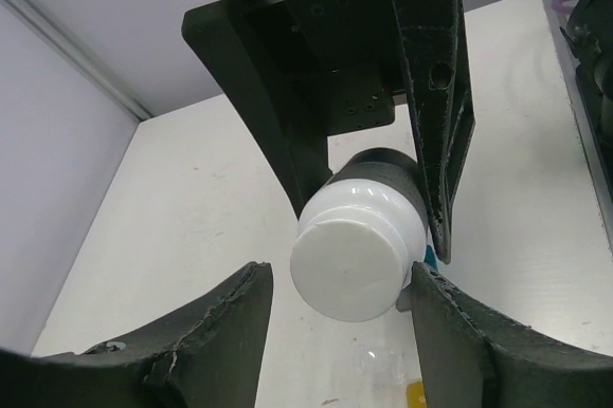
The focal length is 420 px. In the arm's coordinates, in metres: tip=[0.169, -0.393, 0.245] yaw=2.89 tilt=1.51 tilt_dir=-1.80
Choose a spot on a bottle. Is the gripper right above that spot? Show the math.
Bottle: at (361, 239)
Going straight down, the gripper lands at: (339, 273)
Gap right in the picture ≈ 0.016 m
Gap up in the picture ≈ 0.000 m
Picture right, in the arm's axes = (cos(yaw), sin(yaw)) = (cos(2.89), sin(2.89)) = (-0.969, 0.249)
Picture up, in the arm's axes = (-sin(yaw), cos(yaw)) = (-0.249, -0.969)
Move = gap right × picture right + gap up × picture up = 0.016 × (-0.969, 0.249) + 0.000 × (-0.249, -0.969) = (-0.016, 0.004) m
New position = tip + move = (0.169, -0.393) + (-0.016, 0.004) = (0.153, -0.389) m
Length of the move = √((-0.016)² + 0.004²) = 0.016 m
Lined up (within 0.02 m)? 0.016 < 0.02, so yes
